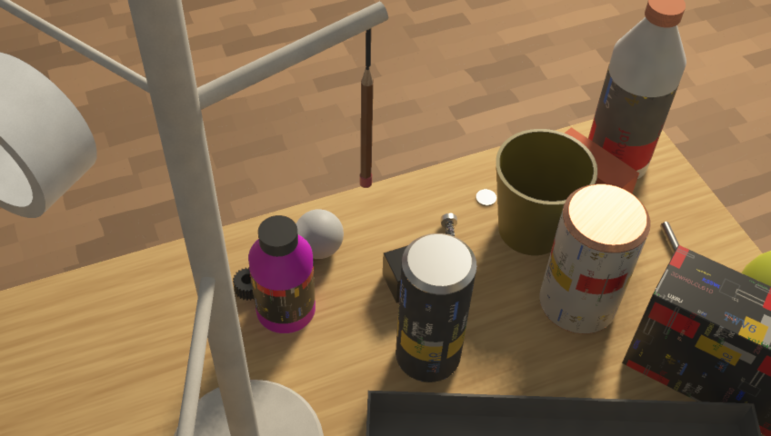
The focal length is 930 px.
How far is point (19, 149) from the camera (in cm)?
54.3
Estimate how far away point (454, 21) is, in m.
2.15
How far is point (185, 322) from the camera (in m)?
0.77
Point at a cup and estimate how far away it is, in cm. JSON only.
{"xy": [541, 178], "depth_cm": 83.5}
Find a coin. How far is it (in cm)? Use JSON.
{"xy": [485, 197], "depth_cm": 86.3}
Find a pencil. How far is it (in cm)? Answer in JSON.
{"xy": [366, 129], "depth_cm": 49.3}
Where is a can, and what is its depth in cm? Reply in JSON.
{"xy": [434, 306], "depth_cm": 65.3}
